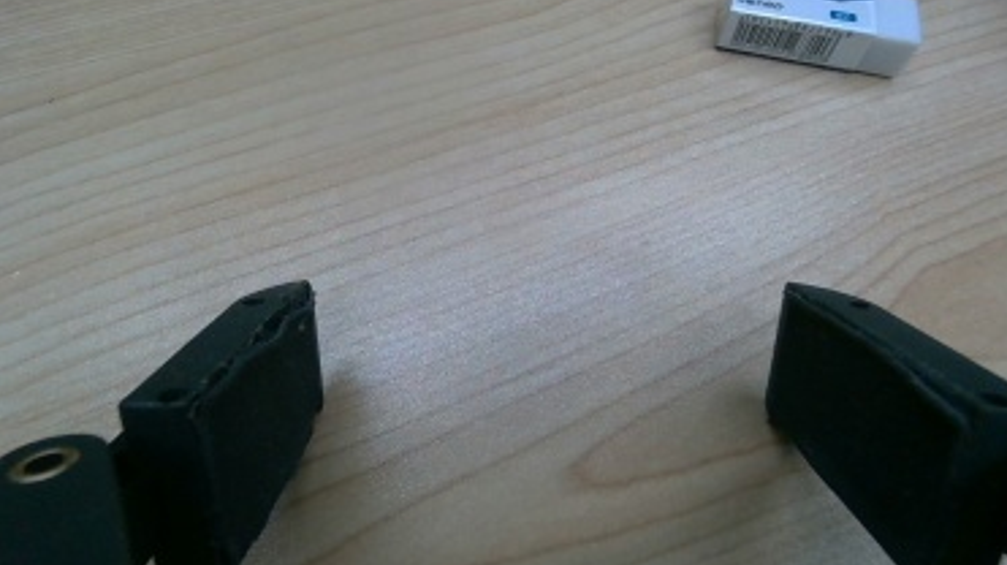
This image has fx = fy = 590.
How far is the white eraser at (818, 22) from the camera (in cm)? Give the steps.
Actual size ≈ 4.3 cm
Edge pixels: (728, 7), (921, 40)
Size in the image = √((921 - 728)² + (40 - 7)²) = 196 px
Depth = focal length · actual size / size in the image = 590 · 4.3 / 196 = 12.9 cm
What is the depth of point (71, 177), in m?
0.128
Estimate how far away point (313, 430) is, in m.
0.102
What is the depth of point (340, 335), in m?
0.110
